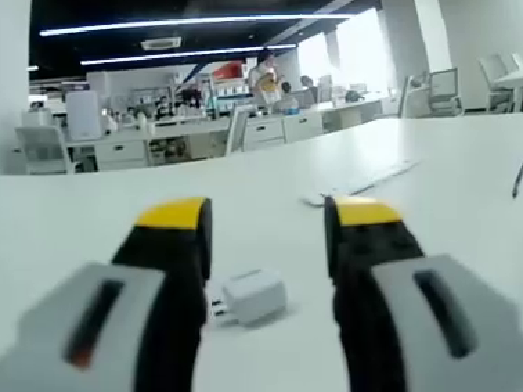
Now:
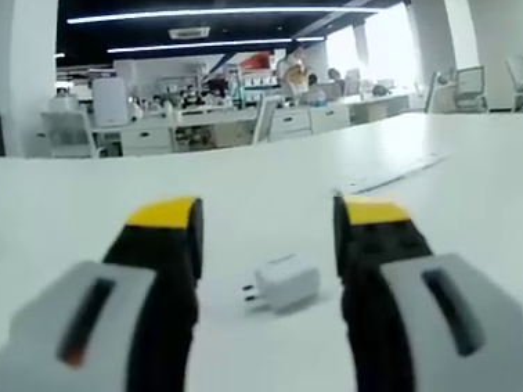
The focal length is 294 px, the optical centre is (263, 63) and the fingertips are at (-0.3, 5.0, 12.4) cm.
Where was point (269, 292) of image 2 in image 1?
[236, 308]
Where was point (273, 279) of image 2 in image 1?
[238, 295]
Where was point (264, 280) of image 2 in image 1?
[231, 296]
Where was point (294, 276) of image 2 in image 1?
[257, 292]
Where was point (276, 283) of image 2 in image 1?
[240, 299]
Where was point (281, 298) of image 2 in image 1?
[248, 313]
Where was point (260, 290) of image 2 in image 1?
[229, 305]
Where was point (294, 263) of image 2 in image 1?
[259, 279]
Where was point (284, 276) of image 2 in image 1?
[248, 292]
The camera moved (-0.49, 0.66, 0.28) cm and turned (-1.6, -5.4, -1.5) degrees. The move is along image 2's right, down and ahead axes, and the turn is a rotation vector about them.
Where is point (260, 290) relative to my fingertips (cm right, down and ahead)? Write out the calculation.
Match in image 1: (229, 305)
Lens distortion: too large to triangulate
Estimated depth ≈ 18.5 cm
Right of the camera ≈ -0.2 cm
Down from the camera ≈ 18.4 cm
From the fingertips = (right, down, depth) - fingertips = (-0.2, 18.4, 18.5) - (-0.3, 5.0, 12.4) = (0.1, 13.4, 6.1) cm
Between the fingers? no
